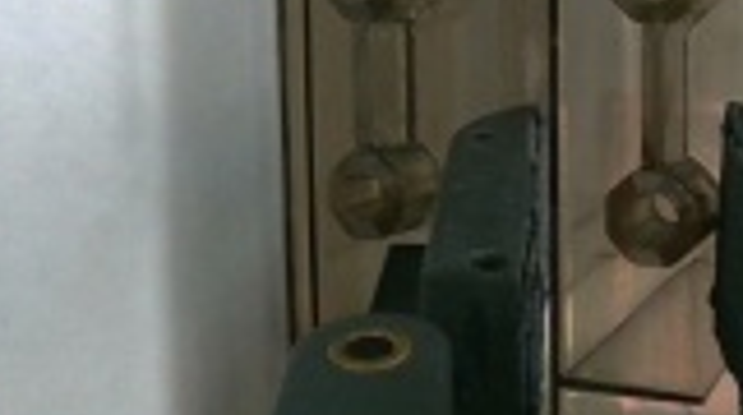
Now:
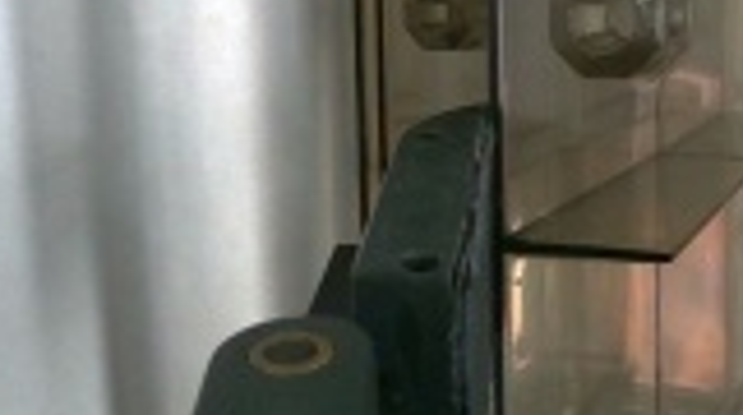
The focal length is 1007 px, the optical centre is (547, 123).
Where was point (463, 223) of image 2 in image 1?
on the gripper
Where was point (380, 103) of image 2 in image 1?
[311, 276]
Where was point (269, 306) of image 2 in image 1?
out of view
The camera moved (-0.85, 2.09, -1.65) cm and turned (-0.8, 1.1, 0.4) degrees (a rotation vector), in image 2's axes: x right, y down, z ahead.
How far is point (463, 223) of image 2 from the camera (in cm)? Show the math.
Match in image 1: it moves with the camera, so can't triangulate
Estimated depth ≈ 8.0 cm
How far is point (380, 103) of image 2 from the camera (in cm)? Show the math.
Match in image 1: (311, 276)
Lens distortion: small
With the camera's turn undone = (311, 276) rotated by (0.8, -1.1, -0.4) degrees = (292, 264)
Parallax in y = 264 - 103 = 161 px
Pixels from centre = 264 - 123 = 141 px
Depth = (focal length × move down - pixels from centre × move ahead) / parallax = (1007 × 2.09 - 141 × (-1.65)) / 161 = (2104.63 - (-232.65)) / 161 = 2337.28 / 161 = 14.5 cm
